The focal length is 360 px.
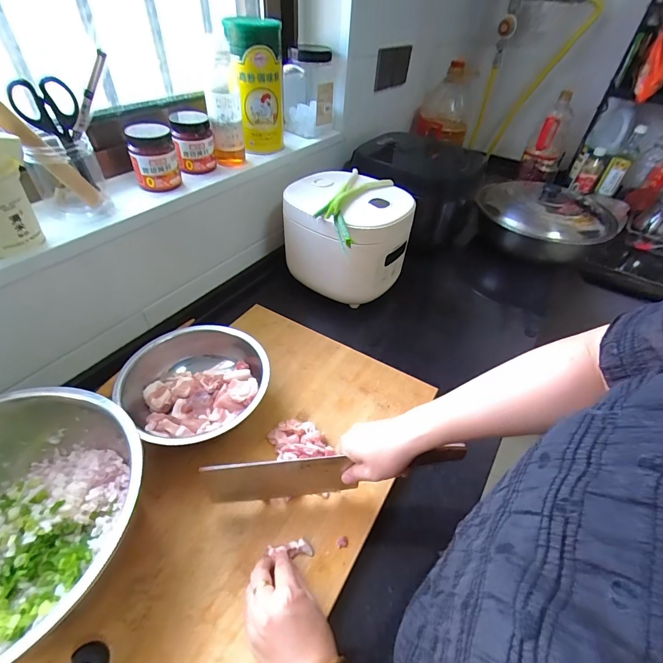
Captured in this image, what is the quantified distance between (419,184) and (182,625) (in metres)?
0.779

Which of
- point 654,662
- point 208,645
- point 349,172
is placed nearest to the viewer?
point 654,662

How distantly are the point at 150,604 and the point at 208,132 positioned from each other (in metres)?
0.694

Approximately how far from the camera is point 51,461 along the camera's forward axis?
0.459m

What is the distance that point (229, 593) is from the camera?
380 mm

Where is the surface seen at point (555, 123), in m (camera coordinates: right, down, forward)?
(0.675, -0.625, 1.078)

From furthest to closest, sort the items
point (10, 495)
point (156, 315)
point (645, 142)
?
point (645, 142), point (156, 315), point (10, 495)

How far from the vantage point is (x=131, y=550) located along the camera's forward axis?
40.6 centimetres

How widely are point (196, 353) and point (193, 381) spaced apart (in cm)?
8.7

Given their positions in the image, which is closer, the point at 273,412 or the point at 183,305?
the point at 273,412

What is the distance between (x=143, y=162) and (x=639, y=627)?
27.15 inches

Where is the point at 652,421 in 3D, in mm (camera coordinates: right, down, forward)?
(157, 44, 175)

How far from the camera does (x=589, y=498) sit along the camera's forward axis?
169 millimetres

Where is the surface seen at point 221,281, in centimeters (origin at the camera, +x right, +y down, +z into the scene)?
(-22.5, -10.1, 73.0)

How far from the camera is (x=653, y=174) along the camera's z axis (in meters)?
1.064

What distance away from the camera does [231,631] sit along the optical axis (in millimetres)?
357

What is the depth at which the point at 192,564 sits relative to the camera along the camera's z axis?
0.398 m

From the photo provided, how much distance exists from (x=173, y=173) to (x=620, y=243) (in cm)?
112.5

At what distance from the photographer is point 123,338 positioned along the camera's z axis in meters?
0.594

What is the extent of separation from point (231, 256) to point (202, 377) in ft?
0.934

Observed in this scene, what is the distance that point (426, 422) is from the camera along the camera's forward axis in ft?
1.193

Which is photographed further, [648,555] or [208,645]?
[208,645]

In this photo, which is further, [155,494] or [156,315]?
[156,315]
